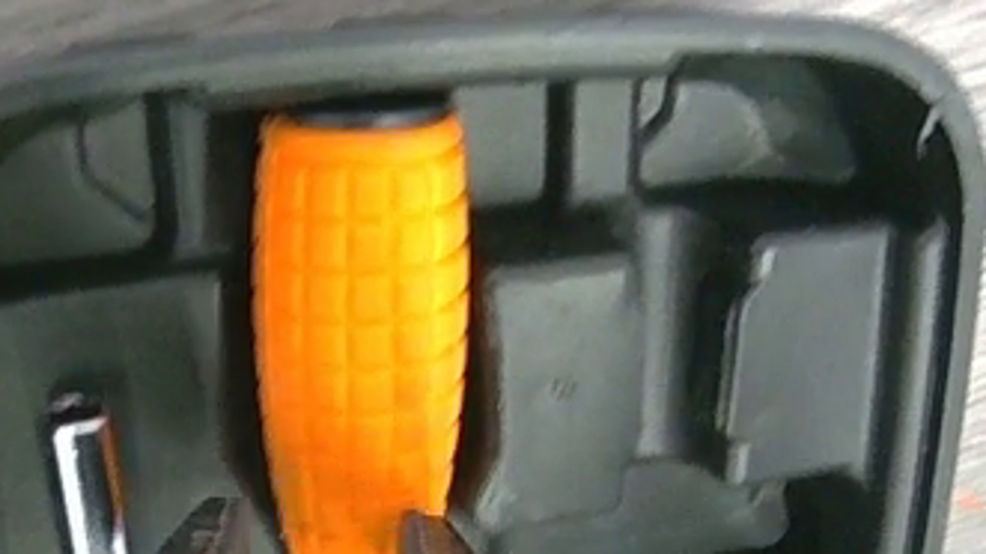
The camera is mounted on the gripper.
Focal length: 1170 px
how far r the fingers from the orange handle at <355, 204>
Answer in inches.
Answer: My estimate: 1.7 inches.
